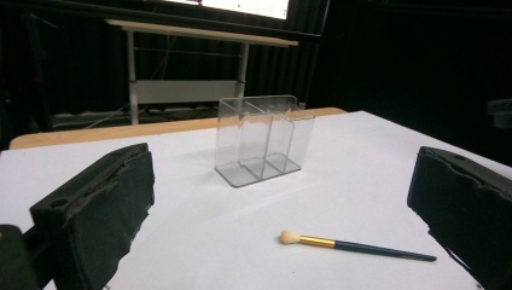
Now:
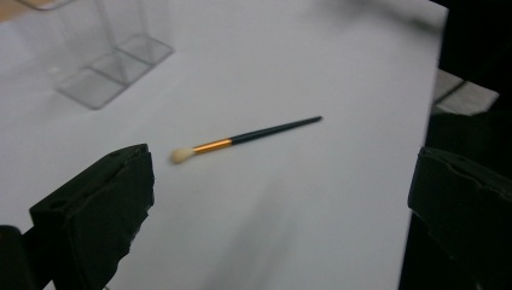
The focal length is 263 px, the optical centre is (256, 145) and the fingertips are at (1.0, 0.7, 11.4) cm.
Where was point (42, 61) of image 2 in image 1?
[217, 151]
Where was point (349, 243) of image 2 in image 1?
out of view
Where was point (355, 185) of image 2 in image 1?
out of view
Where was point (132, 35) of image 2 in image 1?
[276, 152]
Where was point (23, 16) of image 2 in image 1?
[224, 127]
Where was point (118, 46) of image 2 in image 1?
[266, 156]
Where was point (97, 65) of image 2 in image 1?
[246, 163]
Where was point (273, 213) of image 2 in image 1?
out of view
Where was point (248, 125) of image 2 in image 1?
[353, 237]
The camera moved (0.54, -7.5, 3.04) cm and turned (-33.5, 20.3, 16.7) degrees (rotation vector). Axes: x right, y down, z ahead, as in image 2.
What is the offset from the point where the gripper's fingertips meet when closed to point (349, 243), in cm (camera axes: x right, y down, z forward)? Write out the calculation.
In image 1: out of view, so can't triangulate
Estimated depth ≈ 22.2 cm
Right of the camera = (x − centre x) × depth ÷ focal length = (349 − 256) × 22.2 ÷ 263 = 7.9 cm
Down from the camera = (y − centre y) × depth ÷ focal length = (243 − 145) × 22.2 ÷ 263 = 8.3 cm
From the fingertips = (right, down, depth) − fingertips = (7.9, 8.3, 22.2) − (1.0, 0.7, 11.4) = (6.9, 7.6, 10.8) cm
Is that point where the fingertips would close? no
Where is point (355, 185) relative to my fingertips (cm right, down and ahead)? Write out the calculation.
In image 1: out of view, so can't triangulate
Estimated depth ≈ 25.6 cm
Right of the camera = (x − centre x) × depth ÷ focal length = (355 − 256) × 25.6 ÷ 263 = 9.6 cm
Down from the camera = (y − centre y) × depth ÷ focal length = (185 − 145) × 25.6 ÷ 263 = 3.9 cm
From the fingertips = (right, down, depth) − fingertips = (9.6, 3.9, 25.6) − (1.0, 0.7, 11.4) = (8.6, 3.2, 14.2) cm
Is that point where the fingertips would close? no
